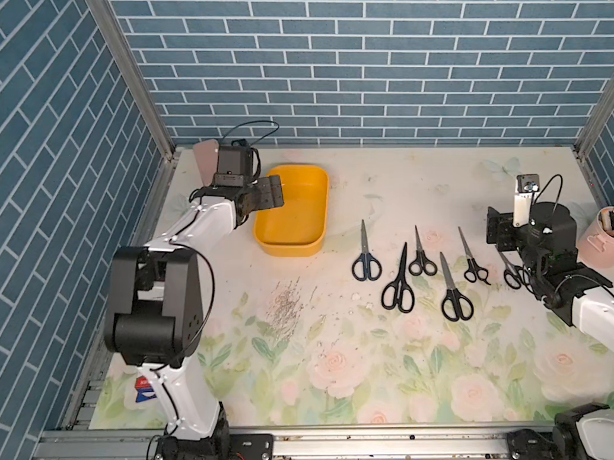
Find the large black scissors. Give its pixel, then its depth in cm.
(399, 293), 94.8 cm
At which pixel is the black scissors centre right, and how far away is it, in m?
(456, 306), 0.930 m
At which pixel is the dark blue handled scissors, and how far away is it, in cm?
(366, 267), 99.1 cm
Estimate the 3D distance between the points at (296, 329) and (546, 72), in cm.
85.4
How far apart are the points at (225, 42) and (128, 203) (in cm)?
45.5
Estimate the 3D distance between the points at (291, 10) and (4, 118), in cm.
56.3
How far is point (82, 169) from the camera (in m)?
0.890
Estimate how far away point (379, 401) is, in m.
0.815
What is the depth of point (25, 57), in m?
0.737
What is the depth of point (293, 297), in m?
0.942
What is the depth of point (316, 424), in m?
0.792
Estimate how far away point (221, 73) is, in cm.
108.9
